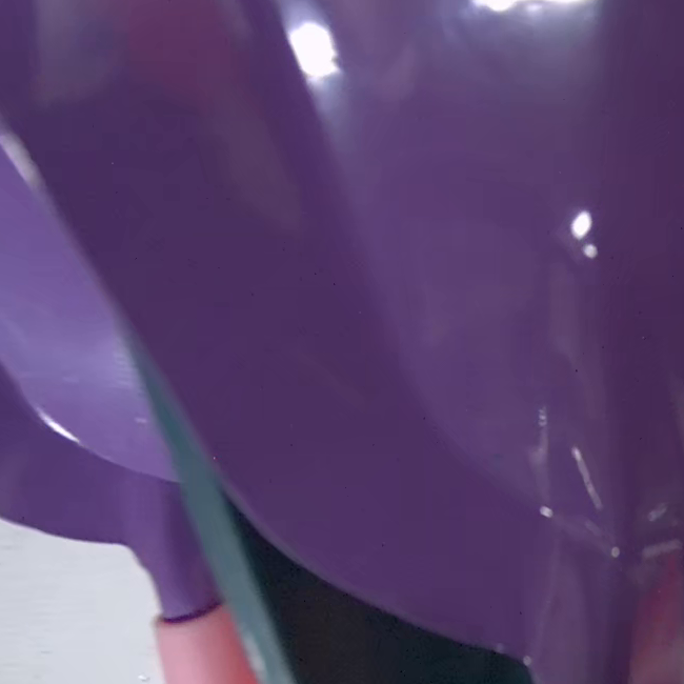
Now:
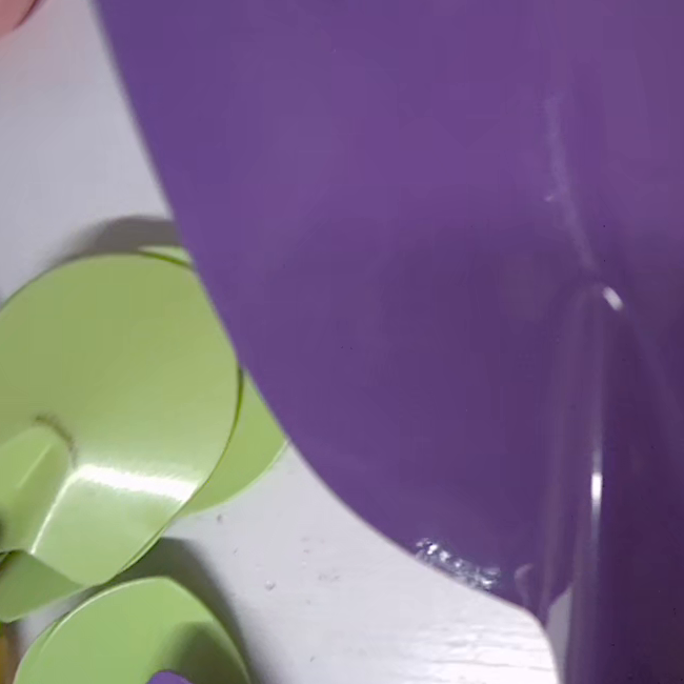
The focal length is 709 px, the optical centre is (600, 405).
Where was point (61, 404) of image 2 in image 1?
out of view
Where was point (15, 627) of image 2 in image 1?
out of view
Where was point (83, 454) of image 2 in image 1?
out of view
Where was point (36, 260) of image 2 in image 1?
out of view
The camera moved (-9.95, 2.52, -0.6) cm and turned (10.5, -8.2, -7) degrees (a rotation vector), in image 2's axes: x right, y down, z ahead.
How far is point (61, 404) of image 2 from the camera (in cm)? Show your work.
Same point in image 1: out of view, so can't triangulate
Estimated depth: about 19.9 cm
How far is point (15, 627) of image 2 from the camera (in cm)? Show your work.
Same point in image 1: out of view, so can't triangulate
Estimated depth: about 25.3 cm
